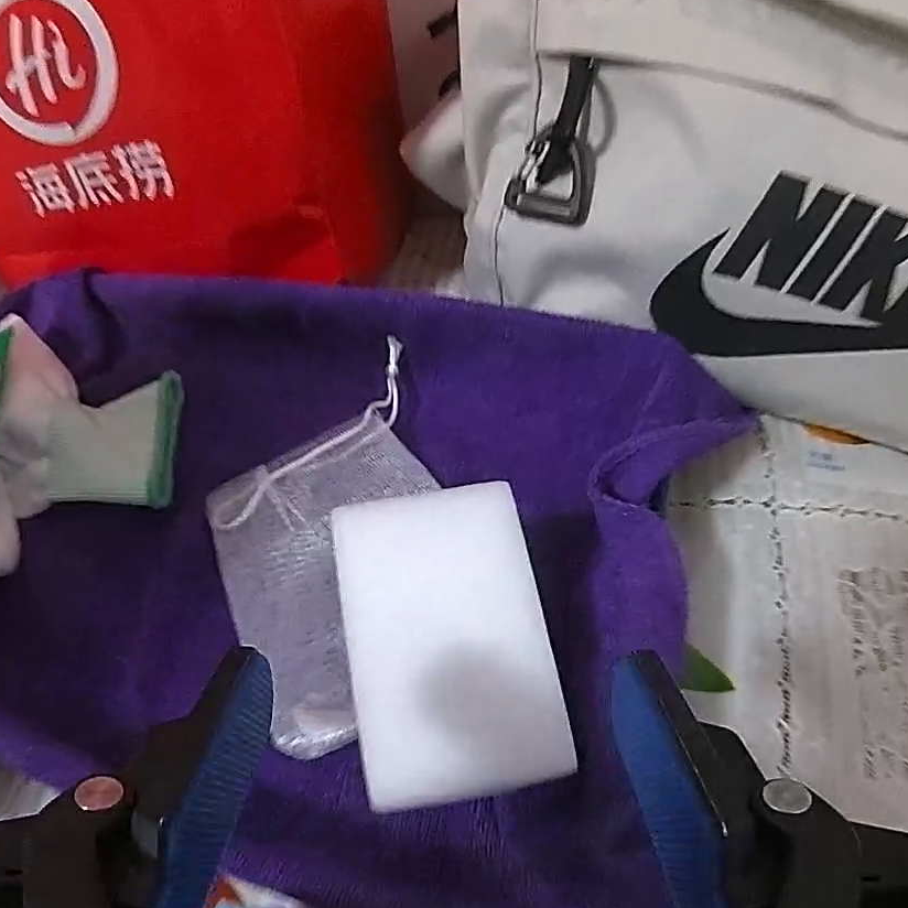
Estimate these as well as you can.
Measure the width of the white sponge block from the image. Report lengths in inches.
Around 1.9 inches across.
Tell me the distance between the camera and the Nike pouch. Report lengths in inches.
The Nike pouch sits about 7.2 inches away.
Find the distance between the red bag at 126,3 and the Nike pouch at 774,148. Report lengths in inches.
About 9.4 inches, straight-line.
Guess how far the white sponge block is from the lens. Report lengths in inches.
Looks like 6.2 inches.
